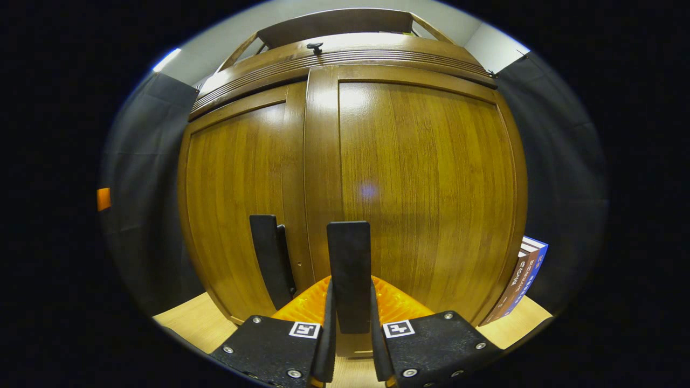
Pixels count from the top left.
I need the actual distance from the surface at (234,111) to the surface at (409,311), not the on-screen one.
[A] 31.3 centimetres
[B] 116.7 centimetres
[C] 60.4 centimetres
[D] 225.5 centimetres
A
Say which is nearer to the lens: the surface at (307,304) or the surface at (278,228).
[A] the surface at (307,304)
[B] the surface at (278,228)
A
From the surface at (307,304), how far is the surface at (371,118)?
[A] 28.9 centimetres
[B] 44.0 centimetres
[C] 19.0 centimetres
[D] 12.5 centimetres
C
Tell me the distance between the camera and the surface at (409,311).
[A] 0.9 centimetres
[B] 7.5 centimetres
[C] 1.8 centimetres
[D] 3.7 centimetres
B
What distance is there between the surface at (278,228) and the surface at (402,279)?
[A] 15.3 centimetres
[B] 10.2 centimetres
A
How far is the surface at (234,111) from where the picture was taken?
[A] 18.0 centimetres
[B] 11.4 centimetres
[C] 7.3 centimetres
A
distance from camera to the surface at (402,279)?
[A] 10.1 centimetres
[B] 17.2 centimetres
B
Given 31 centimetres, is the surface at (459,263) nearer the camera than that?
[A] Yes
[B] No
A
